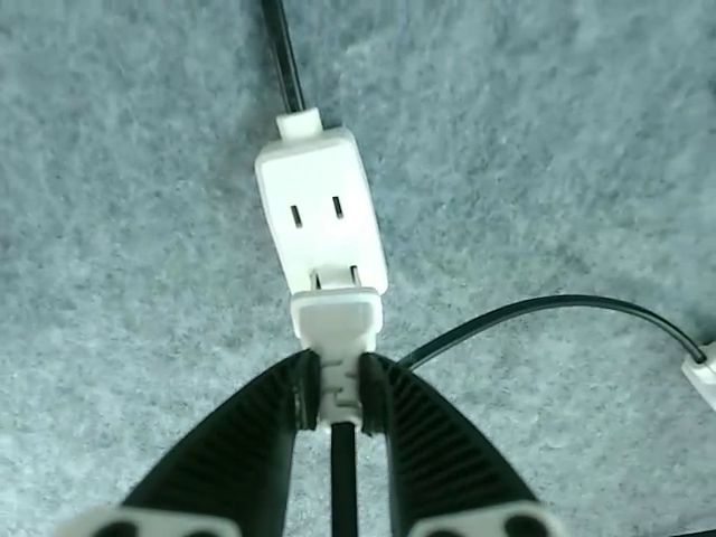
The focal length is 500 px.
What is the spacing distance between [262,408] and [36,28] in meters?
0.108

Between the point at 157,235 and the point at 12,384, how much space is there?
9.1 centimetres

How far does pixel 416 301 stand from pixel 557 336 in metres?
0.040

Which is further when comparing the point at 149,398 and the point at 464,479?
the point at 149,398

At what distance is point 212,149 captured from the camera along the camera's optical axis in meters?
0.131

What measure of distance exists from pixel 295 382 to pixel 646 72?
10.1 centimetres

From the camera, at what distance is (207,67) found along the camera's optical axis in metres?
0.122

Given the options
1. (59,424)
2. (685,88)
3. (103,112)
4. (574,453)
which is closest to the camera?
(685,88)

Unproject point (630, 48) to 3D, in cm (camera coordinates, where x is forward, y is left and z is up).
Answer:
(10.7, -5.5, 4.7)

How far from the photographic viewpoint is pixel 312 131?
4.73 inches

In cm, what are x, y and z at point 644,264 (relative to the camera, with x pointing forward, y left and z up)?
(12.7, -6.8, 0.1)

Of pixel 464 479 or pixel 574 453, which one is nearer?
pixel 464 479

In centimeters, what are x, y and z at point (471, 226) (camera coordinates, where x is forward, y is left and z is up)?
(12.9, -2.5, 1.1)

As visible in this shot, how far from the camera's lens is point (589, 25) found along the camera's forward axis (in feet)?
0.349

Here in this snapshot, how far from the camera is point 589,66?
0.360 feet

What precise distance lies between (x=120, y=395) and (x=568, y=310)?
5.84 inches

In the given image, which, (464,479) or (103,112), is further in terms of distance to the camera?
(103,112)

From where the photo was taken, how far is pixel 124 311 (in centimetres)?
15.8

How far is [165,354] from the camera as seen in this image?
0.163m

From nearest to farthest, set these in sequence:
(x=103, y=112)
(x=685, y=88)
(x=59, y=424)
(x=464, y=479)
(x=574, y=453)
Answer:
(x=464, y=479) → (x=685, y=88) → (x=103, y=112) → (x=574, y=453) → (x=59, y=424)

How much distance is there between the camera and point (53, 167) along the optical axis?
14.0 centimetres

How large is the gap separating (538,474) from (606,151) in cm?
10.4

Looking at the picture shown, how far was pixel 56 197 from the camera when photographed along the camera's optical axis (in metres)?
0.144
